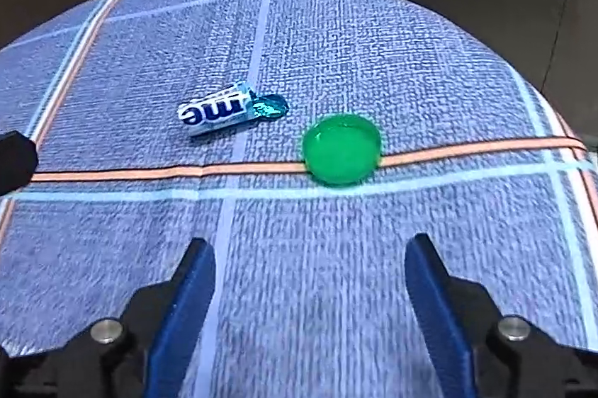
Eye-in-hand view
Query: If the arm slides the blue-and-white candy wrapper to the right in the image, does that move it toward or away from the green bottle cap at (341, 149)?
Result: Toward.
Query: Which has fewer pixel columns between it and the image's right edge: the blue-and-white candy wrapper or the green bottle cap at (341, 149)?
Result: The green bottle cap.
